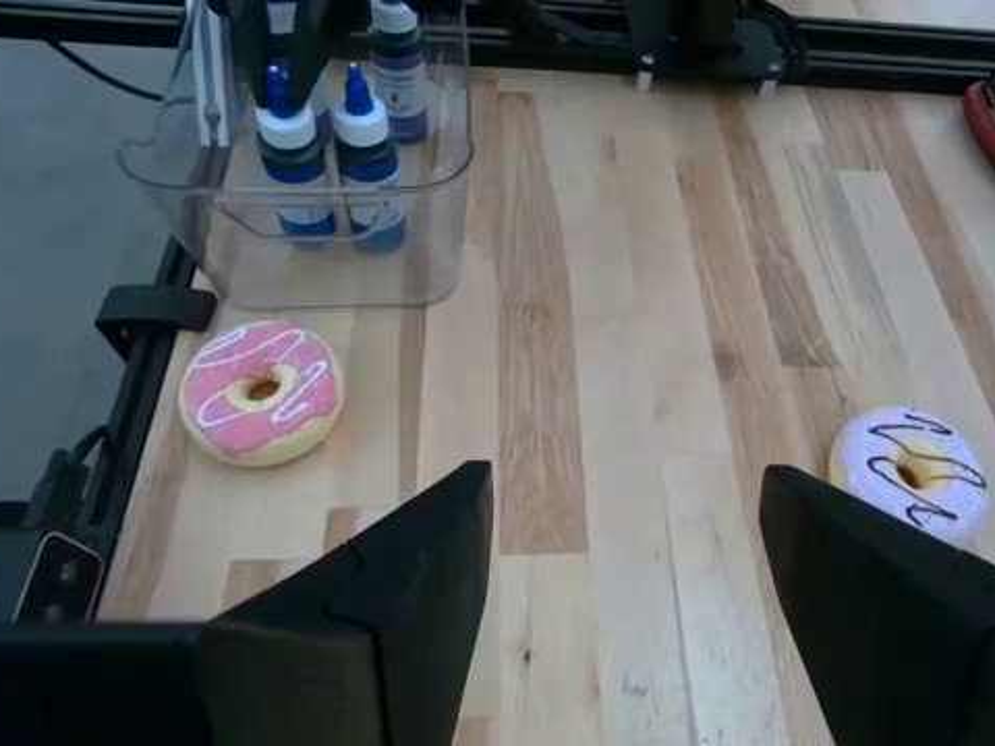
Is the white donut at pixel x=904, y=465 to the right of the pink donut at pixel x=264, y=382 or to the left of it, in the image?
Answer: right
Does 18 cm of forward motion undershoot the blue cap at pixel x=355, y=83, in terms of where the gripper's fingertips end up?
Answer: Yes.
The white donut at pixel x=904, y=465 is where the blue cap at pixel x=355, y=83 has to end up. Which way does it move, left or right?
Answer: right
